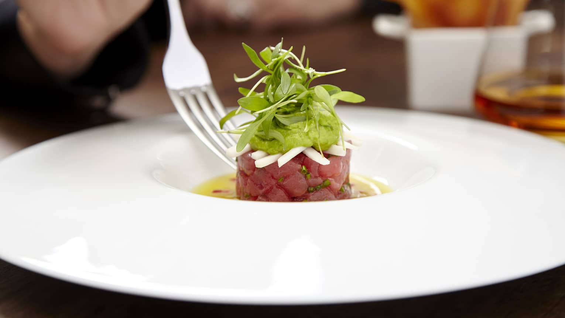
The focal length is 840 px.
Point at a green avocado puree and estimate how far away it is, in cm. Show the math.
Location: (301, 135)
Opposite edges: (250, 144), (338, 127)
Apparent span = √((338 - 250)² + (144 - 127)²) = 90 px
Actual span ≈ 4.4 cm
Depth = focal length · actual span / apparent span = 840 · 4.4 / 90 = 41.1 cm
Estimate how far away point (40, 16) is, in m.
0.595
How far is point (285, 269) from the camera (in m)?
0.307
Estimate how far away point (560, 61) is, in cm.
54.3
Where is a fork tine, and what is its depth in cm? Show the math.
Location: (197, 127)
Opposite edges: (167, 89), (233, 168)
Apparent span = √((233 - 167)² + (168 - 89)²) = 103 px
Actual span ≈ 5.7 cm
Depth = focal length · actual span / apparent span = 840 · 5.7 / 103 = 46.5 cm
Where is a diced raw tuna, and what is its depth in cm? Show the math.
Location: (294, 180)
Opposite edges: (235, 182), (348, 178)
Apparent span = √((348 - 235)² + (182 - 178)²) = 113 px
Actual span ≈ 5.7 cm
Depth = focal length · actual span / apparent span = 840 · 5.7 / 113 = 42.4 cm
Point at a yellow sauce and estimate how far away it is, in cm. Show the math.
Location: (230, 187)
Opposite edges: (192, 188), (389, 187)
Apparent span = √((389 - 192)² + (188 - 187)²) = 197 px
Actual span ≈ 11.1 cm
Depth = focal length · actual span / apparent span = 840 · 11.1 / 197 = 47.3 cm
